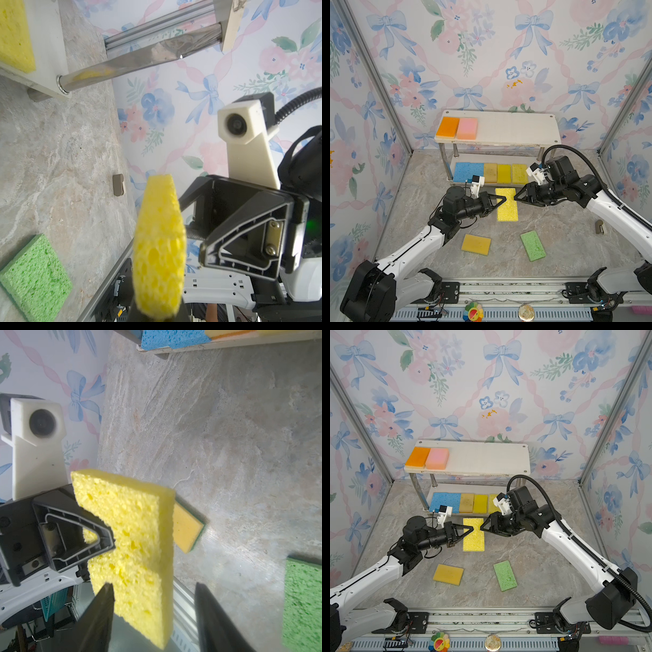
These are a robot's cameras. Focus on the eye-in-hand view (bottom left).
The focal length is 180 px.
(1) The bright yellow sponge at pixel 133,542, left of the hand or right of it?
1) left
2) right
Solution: 1
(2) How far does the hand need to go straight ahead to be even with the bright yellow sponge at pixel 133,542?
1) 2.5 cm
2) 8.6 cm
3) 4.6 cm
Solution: 1
